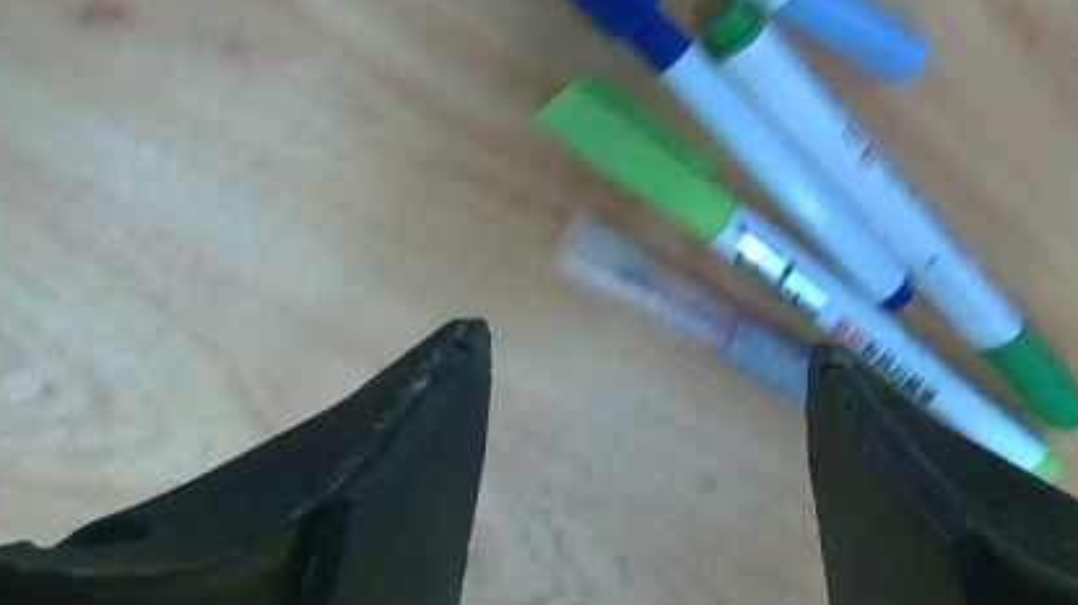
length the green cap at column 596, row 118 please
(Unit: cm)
Maybe 4.1 cm.
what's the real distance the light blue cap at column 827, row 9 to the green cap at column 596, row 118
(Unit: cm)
About 4.9 cm, straight-line.
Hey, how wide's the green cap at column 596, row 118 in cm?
1.6 cm, roughly.
